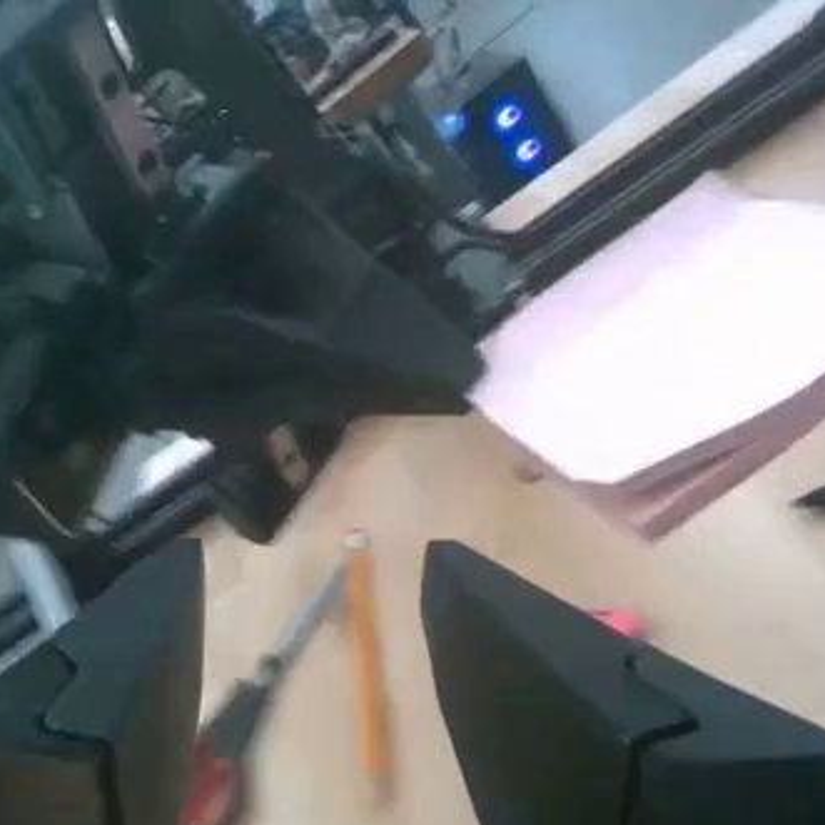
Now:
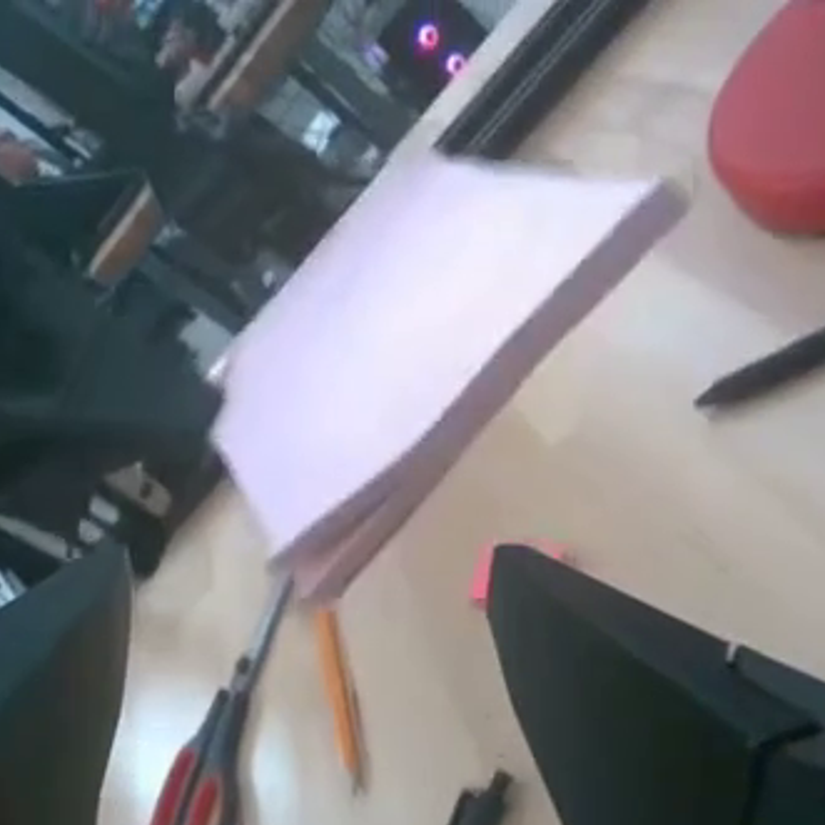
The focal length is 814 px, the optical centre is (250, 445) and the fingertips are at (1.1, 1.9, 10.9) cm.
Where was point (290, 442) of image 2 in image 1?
[575, 417]
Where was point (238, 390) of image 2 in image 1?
[502, 363]
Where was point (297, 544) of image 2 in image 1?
[620, 484]
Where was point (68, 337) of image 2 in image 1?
[336, 278]
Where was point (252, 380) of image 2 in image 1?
[520, 358]
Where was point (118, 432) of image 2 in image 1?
[369, 372]
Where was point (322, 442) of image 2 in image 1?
[623, 420]
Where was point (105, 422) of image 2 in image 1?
[360, 359]
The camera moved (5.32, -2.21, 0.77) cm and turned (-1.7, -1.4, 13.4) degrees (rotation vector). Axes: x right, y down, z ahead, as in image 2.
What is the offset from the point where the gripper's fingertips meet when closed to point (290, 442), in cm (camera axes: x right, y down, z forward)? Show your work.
Match in image 1: (575, 417)
Lens distortion: small
Without the rotation = (575, 417) rotated by (1.7, 1.4, -13.4) degrees = (581, 315)
Parallax in x = 581 - 290 = 291 px
Pixels from centre = 581 - 250 = 331 px
Depth = (focal length * move right - pixels from centre * move ahead) / parallax = (814 * 5.32 - 331 * 0.77) / 291 = (4330.48 - 254.87) / 291 = 4075.61 / 291 = 14.0 cm
Right of the camera = (x - centre x) * depth / focal length = (290 - 250) * 14.0 / 814 = 0.7 cm
Down from the camera = (y - centre y) * depth / focal length = (442 - 445) * 14.0 / 814 = -0.1 cm
Offset = (right, down, depth) - fingertips = (0.7, -0.1, 14.0) - (1.1, 1.9, 10.9) = (-0.4, -2.0, 3.1) cm
Is that point where the fingertips would close? no
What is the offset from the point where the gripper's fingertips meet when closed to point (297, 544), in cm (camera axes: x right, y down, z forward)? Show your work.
Match in image 1: (620, 484)
Lens distortion: small
Without the rotation = (620, 484) rotated by (1.7, 1.4, -13.4) degrees = (640, 370)
Parallax in x = 640 - 297 = 343 px
Pixels from centre = 640 - 250 = 390 px
Depth = (focal length * move right - pixels from centre * move ahead) / parallax = (814 * 5.32 - 390 * 0.77) / 343 = (4330.48 - 300.3) / 343 = 4030.18 / 343 = 11.7 cm
Right of the camera = (x - centre x) * depth / focal length = (297 - 250) * 11.7 / 814 = 0.7 cm
Down from the camera = (y - centre y) * depth / focal length = (544 - 445) * 11.7 / 814 = 1.4 cm
Offset = (right, down, depth) - fingertips = (0.7, 1.4, 11.7) - (1.1, 1.9, 10.9) = (-0.4, -0.5, 0.8) cm
Is that point where the fingertips would close? maybe
